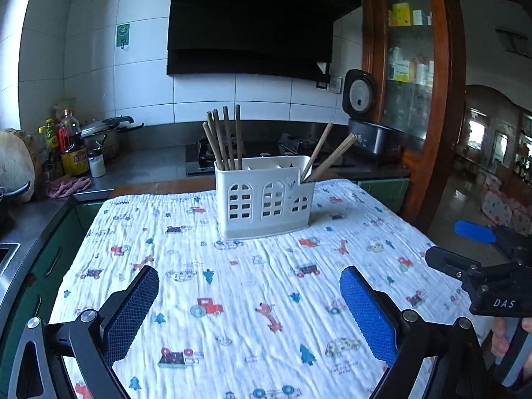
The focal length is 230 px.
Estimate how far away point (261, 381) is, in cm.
19.7
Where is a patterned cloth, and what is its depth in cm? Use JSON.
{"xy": [250, 346], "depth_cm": 24.1}
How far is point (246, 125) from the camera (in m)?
1.19
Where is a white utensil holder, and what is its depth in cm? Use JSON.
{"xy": [262, 200], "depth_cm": 40.9}
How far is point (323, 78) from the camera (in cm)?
111.9
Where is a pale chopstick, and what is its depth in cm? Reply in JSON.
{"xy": [352, 138], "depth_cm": 37.3}
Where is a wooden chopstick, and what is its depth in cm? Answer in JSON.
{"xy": [217, 153], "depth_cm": 34.2}
